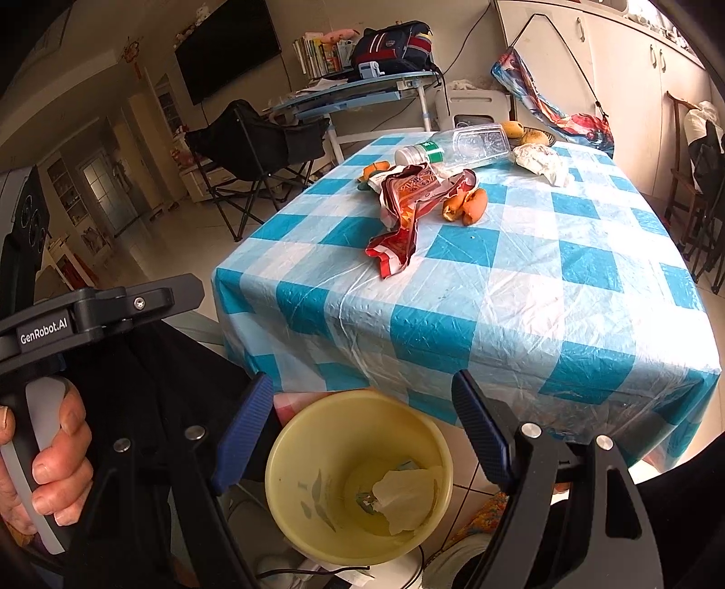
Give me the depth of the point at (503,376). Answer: approx. 162 millimeters
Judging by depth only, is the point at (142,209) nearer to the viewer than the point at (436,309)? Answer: no
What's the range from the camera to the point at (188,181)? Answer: approx. 2228 millimeters
